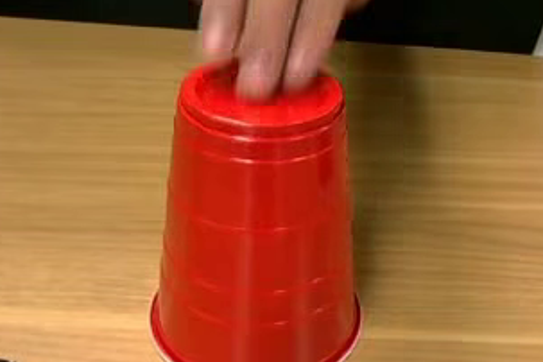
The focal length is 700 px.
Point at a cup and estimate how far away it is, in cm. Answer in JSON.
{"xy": [257, 314], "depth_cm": 26.5}
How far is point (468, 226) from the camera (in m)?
0.40
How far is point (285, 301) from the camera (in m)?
0.27
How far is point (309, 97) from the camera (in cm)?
26.2
